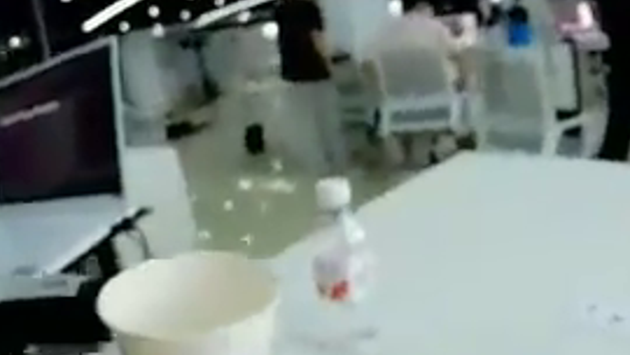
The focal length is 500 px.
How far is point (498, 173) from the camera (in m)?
0.92
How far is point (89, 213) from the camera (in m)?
0.66
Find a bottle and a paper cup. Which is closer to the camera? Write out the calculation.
Bottle: pixel (344, 253), depth ≈ 45.7 cm
Paper cup: pixel (187, 316), depth ≈ 21.8 cm
Comparison: 21.8 < 45.7
Answer: paper cup
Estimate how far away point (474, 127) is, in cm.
263.2
